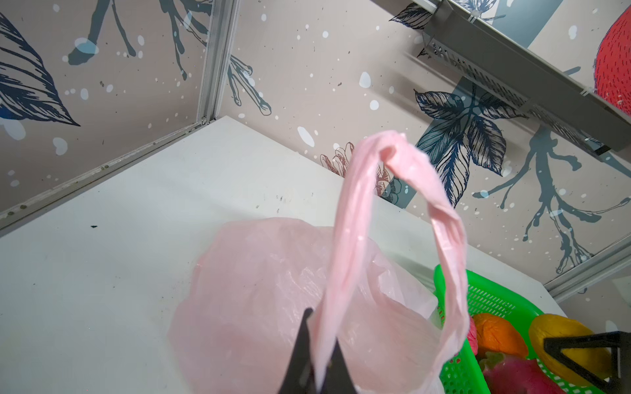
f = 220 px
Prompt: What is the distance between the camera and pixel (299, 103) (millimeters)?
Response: Around 596mm

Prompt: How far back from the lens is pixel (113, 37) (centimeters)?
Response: Around 31.8cm

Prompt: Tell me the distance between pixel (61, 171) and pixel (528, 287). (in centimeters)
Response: Around 111.7cm

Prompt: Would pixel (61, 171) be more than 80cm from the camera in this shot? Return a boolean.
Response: False

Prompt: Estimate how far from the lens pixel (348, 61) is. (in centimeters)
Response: Around 53.5cm

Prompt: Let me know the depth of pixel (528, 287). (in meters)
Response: Around 0.666m

